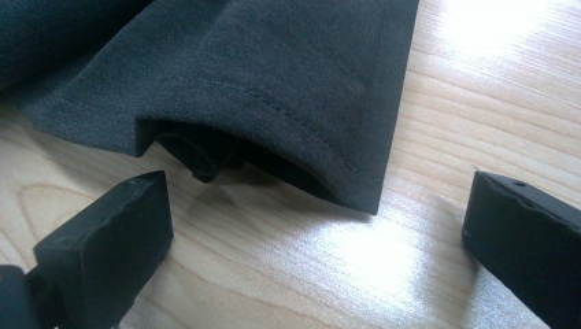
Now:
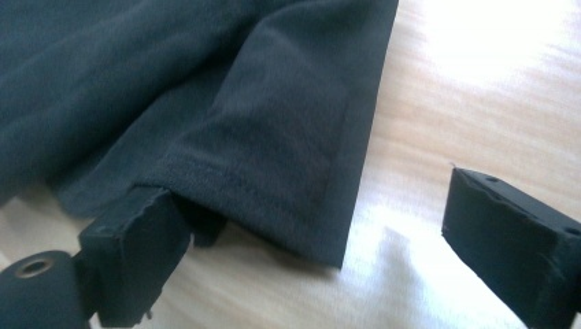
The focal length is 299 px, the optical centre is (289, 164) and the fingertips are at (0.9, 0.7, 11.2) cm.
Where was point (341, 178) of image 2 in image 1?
[378, 109]
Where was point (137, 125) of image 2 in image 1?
[129, 28]
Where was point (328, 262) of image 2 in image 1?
[363, 204]
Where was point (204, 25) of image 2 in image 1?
out of view
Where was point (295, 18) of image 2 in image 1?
out of view
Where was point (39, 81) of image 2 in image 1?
out of view
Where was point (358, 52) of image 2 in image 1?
out of view
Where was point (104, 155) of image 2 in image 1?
[88, 63]
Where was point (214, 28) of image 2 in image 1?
out of view
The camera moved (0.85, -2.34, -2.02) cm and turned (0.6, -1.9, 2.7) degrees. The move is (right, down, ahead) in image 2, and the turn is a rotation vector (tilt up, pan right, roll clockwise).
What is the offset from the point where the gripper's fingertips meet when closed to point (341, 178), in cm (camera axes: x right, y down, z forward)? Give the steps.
Match in image 1: (378, 109)
Lens distortion: small
Corrected for the turn = (378, 109) rotated by (-0.6, 1.9, -2.7) degrees = (386, 107)
Parallax in y = 107 - 178 = -71 px
Pixels from centre = 107 - 164 = -57 px
Depth = (focal length * move down - pixels from centre * move ahead) / parallax = (299 * (-2.34) - (-57) * (-2.02)) / (-71) = (-699.66 - 115.14) / (-71) = -814.8 / (-71) = 11.5 cm
Right of the camera = (x - centre x) * depth / focal length = (341 - 289) * 11.5 / 299 = 2.0 cm
Down from the camera = (y - centre y) * depth / focal length = (178 - 164) * 11.5 / 299 = 0.5 cm
Offset = (right, down, depth) - fingertips = (2.0, 0.5, 11.5) - (0.9, 0.7, 11.2) = (1.1, -0.2, 0.3) cm
Would closing now pinch that exact spot? yes
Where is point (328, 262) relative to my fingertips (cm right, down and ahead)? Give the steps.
Match in image 1: (363, 204)
Lens distortion: small
Corrected for the turn = (363, 204) rotated by (-0.6, 1.9, -2.7) degrees = (376, 204)
Parallax in y = 204 - 262 = -58 px
Pixels from centre = 204 - 164 = 40 px
Depth = (focal length * move down - pixels from centre * move ahead) / parallax = (299 * (-2.34) - 40 * (-2.02)) / (-58) = (-699.66 - (-80.8)) / (-58) = -618.86 / (-58) = 10.7 cm
Right of the camera = (x - centre x) * depth / focal length = (328 - 289) * 10.7 / 299 = 1.4 cm
Down from the camera = (y - centre y) * depth / focal length = (262 - 164) * 10.7 / 299 = 3.5 cm
Offset = (right, down, depth) - fingertips = (1.4, 3.5, 10.7) - (0.9, 0.7, 11.2) = (0.5, 2.8, -0.5) cm
Would closing now pinch that exact spot? no
